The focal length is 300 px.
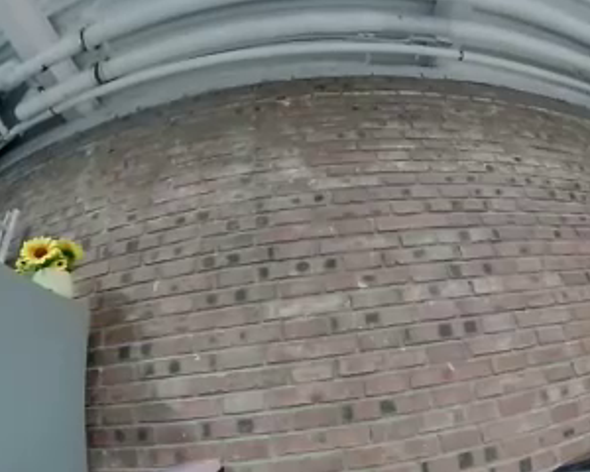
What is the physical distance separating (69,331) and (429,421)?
97.7 cm

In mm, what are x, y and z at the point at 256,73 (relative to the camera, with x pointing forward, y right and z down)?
(1471, -196, -793)

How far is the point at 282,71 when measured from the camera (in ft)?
4.84

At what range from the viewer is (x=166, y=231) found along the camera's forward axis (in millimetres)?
1005

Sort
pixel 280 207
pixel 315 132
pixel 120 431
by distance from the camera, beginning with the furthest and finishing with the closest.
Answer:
pixel 315 132 > pixel 280 207 > pixel 120 431

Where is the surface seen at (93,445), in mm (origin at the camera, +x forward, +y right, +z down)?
(637, -609, 537)

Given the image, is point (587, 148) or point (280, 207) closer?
point (280, 207)

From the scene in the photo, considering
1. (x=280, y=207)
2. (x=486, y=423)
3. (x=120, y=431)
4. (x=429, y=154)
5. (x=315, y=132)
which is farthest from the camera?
(x=315, y=132)

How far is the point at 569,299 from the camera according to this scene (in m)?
0.73

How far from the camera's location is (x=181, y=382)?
715mm

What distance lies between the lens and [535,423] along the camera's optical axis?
530 millimetres

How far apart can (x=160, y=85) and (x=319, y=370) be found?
1538mm

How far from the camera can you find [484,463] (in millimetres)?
498

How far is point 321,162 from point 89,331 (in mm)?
956

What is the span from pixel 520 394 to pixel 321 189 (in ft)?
2.91

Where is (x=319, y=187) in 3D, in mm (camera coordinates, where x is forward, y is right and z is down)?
(1034, 80, -164)

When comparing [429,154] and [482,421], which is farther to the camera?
[429,154]

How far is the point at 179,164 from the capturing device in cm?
118.6

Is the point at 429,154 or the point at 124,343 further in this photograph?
the point at 429,154

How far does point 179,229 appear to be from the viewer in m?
1.00

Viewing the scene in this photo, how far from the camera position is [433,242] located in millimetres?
877

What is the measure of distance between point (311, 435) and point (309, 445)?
2.5 centimetres

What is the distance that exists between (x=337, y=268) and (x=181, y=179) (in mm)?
678
